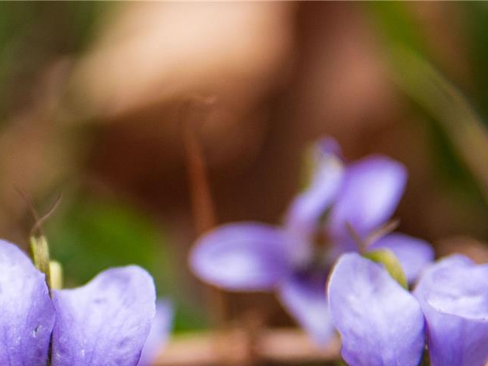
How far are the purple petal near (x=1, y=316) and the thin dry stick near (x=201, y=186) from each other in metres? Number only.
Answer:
0.040
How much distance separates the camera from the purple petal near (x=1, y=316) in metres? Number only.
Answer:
0.091
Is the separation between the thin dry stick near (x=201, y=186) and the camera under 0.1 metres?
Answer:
nope
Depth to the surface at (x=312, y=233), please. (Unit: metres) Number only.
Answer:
0.124
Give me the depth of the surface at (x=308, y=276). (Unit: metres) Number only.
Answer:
0.125
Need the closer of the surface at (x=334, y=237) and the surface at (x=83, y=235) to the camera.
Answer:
surface at (x=334, y=237)
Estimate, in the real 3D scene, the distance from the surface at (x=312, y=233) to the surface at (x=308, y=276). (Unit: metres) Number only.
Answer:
0.004
